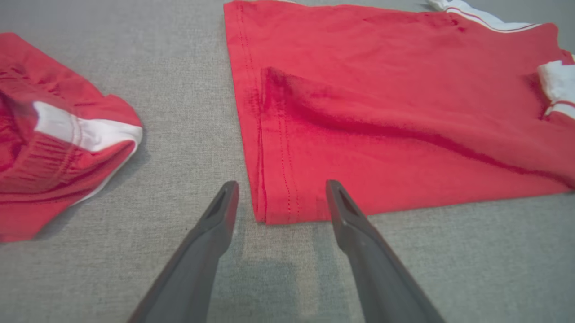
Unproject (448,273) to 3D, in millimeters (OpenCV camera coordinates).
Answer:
(103, 74, 139)

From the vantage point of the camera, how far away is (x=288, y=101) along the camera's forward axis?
0.152 m

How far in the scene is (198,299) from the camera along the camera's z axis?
0.065 metres

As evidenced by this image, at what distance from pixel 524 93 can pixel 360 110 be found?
0.619 feet

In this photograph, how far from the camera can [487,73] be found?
213 millimetres

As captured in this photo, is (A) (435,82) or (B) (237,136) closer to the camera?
(B) (237,136)

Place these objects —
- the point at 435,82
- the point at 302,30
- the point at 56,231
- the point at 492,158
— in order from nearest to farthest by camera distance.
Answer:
the point at 56,231, the point at 492,158, the point at 435,82, the point at 302,30

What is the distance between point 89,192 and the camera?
0.126m

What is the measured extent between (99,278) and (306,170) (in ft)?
0.424

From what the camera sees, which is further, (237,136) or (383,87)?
(383,87)

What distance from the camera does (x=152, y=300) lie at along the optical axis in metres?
0.055

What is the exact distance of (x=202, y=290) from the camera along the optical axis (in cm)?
6.7

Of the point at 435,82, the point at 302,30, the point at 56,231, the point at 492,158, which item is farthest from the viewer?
the point at 302,30

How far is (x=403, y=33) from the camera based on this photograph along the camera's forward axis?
23.2 cm

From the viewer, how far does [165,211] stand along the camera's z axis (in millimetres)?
131

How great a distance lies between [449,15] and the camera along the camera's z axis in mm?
257

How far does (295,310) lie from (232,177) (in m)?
0.084

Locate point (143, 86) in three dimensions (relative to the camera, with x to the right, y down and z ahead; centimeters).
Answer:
(-11.0, -5.5, 16.8)

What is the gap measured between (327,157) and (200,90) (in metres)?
0.110

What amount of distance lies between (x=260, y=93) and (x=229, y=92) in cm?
2.6

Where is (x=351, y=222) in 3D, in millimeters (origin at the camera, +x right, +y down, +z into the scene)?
(22, 23, 78)

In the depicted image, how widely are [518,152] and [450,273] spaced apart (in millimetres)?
100

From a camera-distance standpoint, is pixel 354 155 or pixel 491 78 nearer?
pixel 354 155
